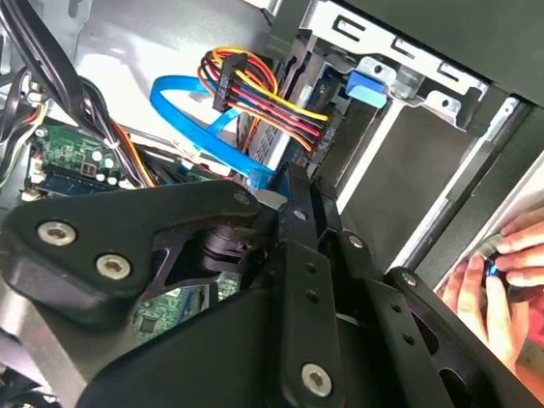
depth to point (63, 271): 6.4 cm
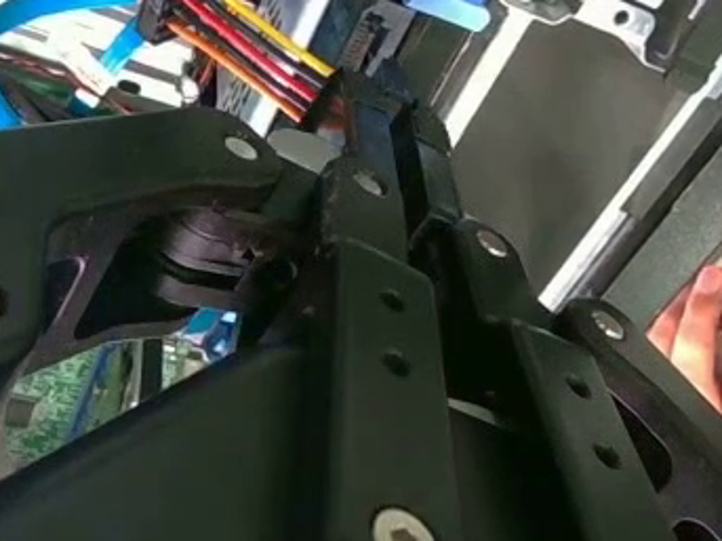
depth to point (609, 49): 23.0 cm
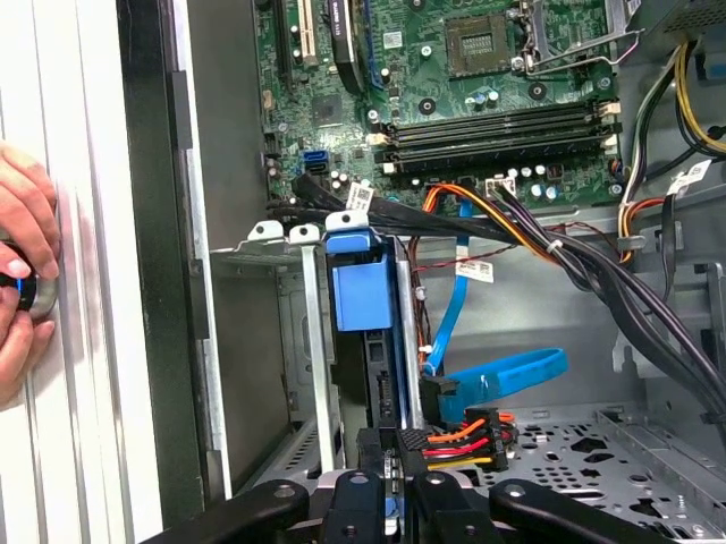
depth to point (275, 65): 33.0 cm
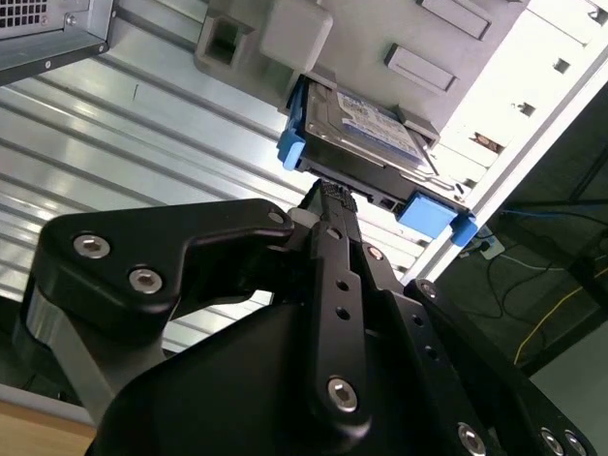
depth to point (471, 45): 29.8 cm
